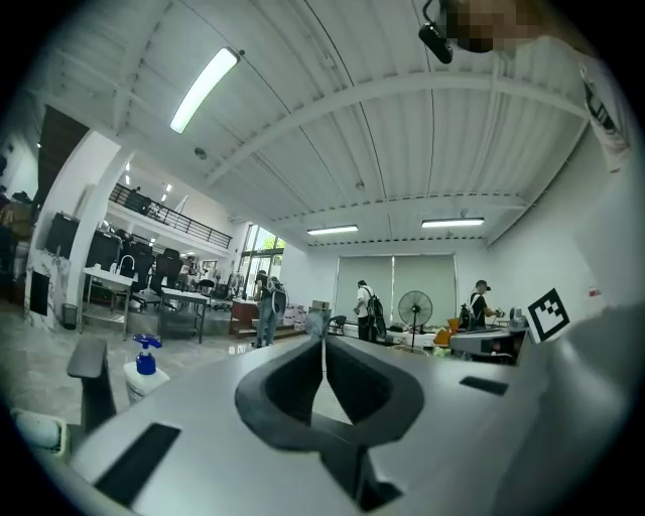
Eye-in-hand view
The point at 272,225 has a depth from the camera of 413 centimeters.
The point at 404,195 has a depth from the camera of 246 centimeters.
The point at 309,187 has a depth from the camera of 269 centimeters.
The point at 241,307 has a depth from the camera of 305 centimeters.
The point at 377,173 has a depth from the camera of 213 centimeters.
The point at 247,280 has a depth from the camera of 610 centimeters.
